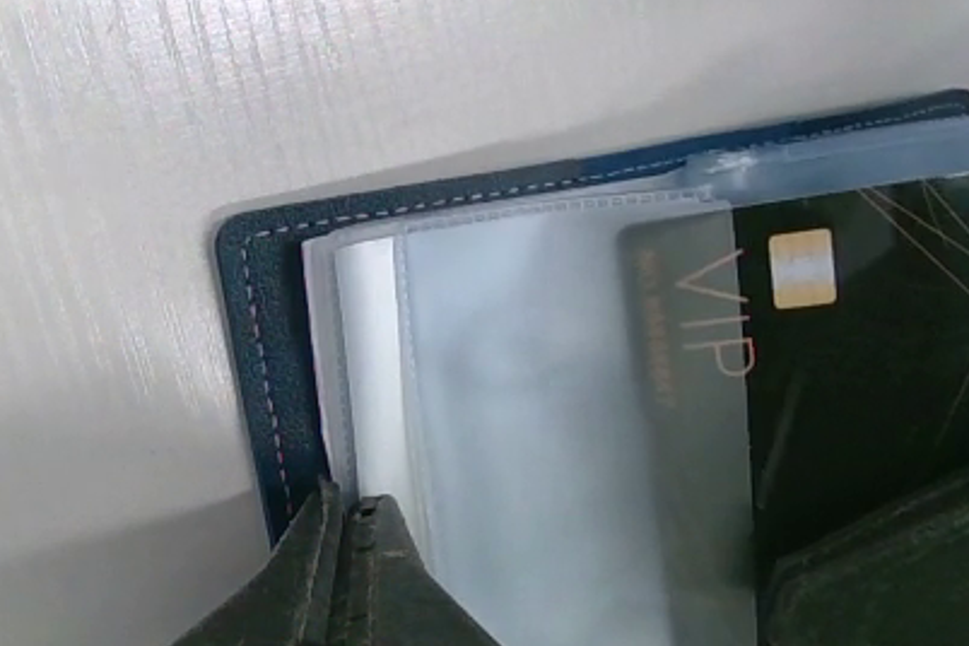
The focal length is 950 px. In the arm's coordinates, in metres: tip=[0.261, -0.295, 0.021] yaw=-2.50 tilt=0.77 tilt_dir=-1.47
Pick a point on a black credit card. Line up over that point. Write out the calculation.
Black credit card: at (861, 326)
Where the gripper would land: (341, 501)
Offset right in the image: about 0.069 m
Offset up in the image: about 0.030 m
Image right, in the arm's axes = (cos(yaw), sin(yaw)) = (cos(-2.50), sin(-2.50)) = (-0.801, -0.598)
Image up, in the arm's axes = (-sin(yaw), cos(yaw)) = (0.598, -0.801)
Move = offset right * image right + offset up * image up = 0.069 * (-0.801, -0.598) + 0.030 * (0.598, -0.801) = (-0.037, -0.065) m
Target = tip + move = (0.261, -0.295) + (-0.037, -0.065) = (0.224, -0.360) m
Length of the move = sqrt((-0.037)^2 + (-0.065)^2) = 0.075 m
Already lined up (within 0.02 m)? 0.075 >= 0.02, so no
